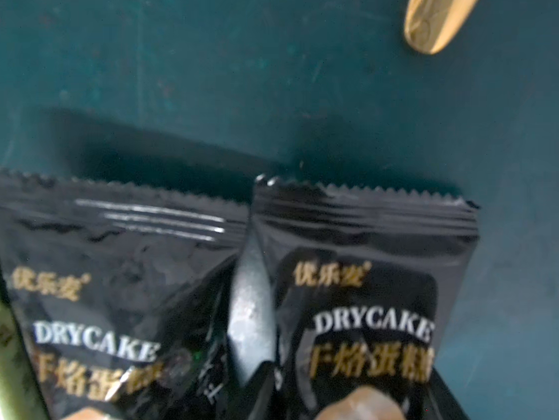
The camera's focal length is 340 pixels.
Is the claim 'the black packet seen at (x=116, y=315) is not on the left side of the photo' correct? no
Is there more horizontal room between the black packet seen at (x=116, y=315) and the right edge of the photo than between it and the left edge? yes
